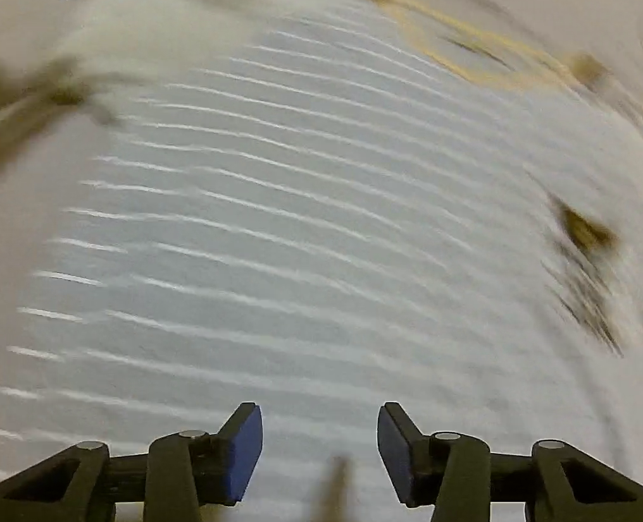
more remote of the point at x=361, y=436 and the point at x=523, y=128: the point at x=523, y=128
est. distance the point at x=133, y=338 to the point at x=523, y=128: 0.284 meters
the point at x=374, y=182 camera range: 0.241 meters
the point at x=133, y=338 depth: 0.173 meters
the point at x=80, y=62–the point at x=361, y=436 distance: 0.257 meters
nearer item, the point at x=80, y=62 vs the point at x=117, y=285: the point at x=117, y=285
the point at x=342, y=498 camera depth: 0.163 meters
